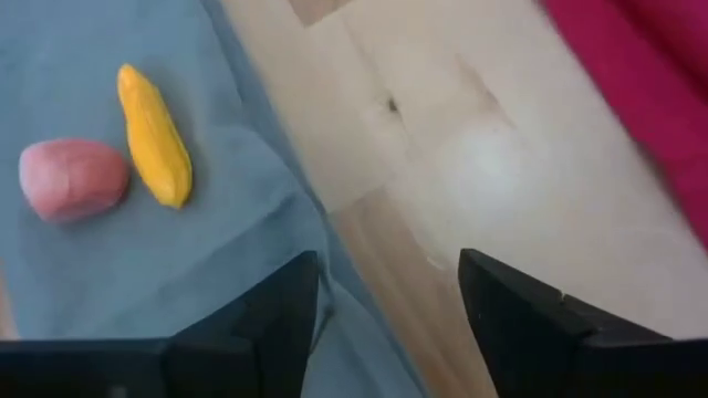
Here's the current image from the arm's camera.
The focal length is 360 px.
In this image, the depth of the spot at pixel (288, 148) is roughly 0.128 meters.
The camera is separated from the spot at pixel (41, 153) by 0.119 meters.
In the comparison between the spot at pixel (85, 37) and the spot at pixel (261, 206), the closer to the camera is the spot at pixel (261, 206).
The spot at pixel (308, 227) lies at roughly 0.122 meters from the camera.
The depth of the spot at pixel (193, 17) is 0.147 meters.
